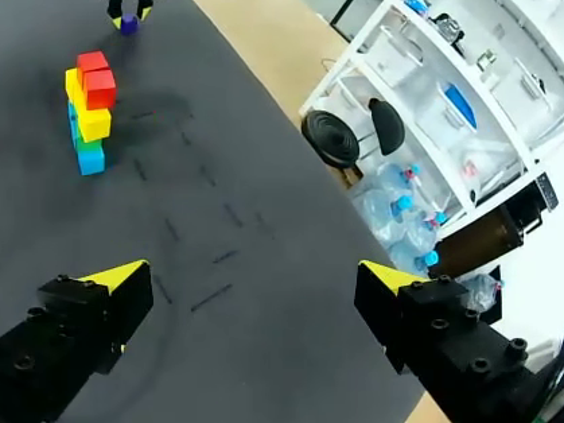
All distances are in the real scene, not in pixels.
Distance between the point at (452,173) and the point at (399,119) please
Answer:
0.43 m
How far into the scene is the point at (357,30), counting from the camera?
Answer:
2.77 m
Work out how far the point at (357,30) is from the point at (386,158).
Answer:
2.36 m
As seen in the photo, which lies farther from the camera: the point at (452,173) or the point at (374,4)?
Answer:
the point at (374,4)
How far is the point at (386,158) from where the picture was taken?
Answer:
1.34 m
Distance of the point at (128,107) from the lens?
Answer:
0.35 m
Given 3 m, is the point at (474,256) nearer the camera than that?
Answer:
yep
Depth estimate for the point at (399,119), please.
Answer:
1.12 m
